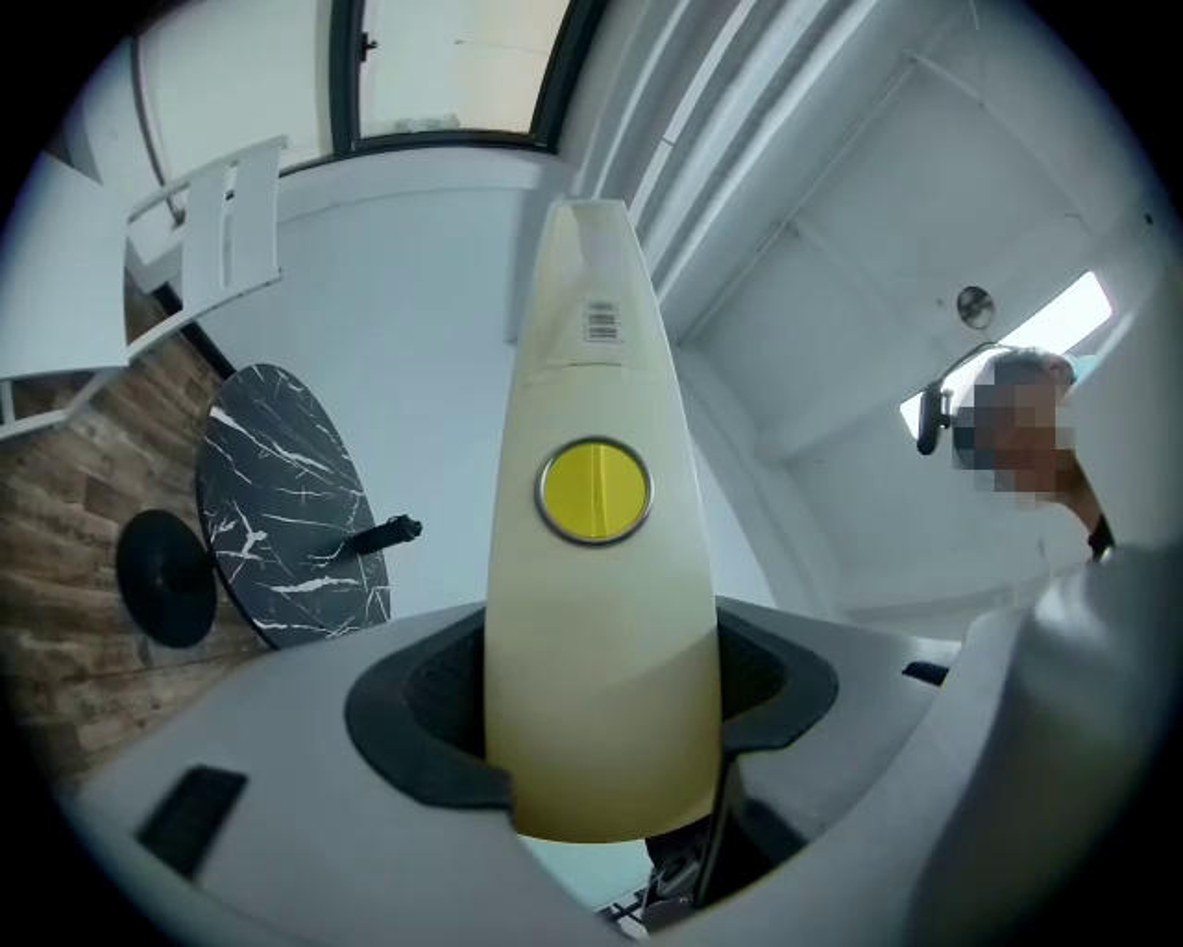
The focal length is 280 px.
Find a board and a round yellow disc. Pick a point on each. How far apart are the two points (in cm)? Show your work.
Board: pixel (597, 368), depth: about 11.8 cm
Round yellow disc: pixel (594, 491), depth: about 10.2 cm
Difference across the image: about 5.2 cm
Depth difference = 11.8 - 10.2 = 1.6 cm
Total distance = sqrt(difference across the image^2 + depth difference^2) = sqrt(5.2^2 + 1.6^2) = 5.4 cm
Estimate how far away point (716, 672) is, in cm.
8.1
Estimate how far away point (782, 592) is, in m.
1.793
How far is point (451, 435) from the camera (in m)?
1.342
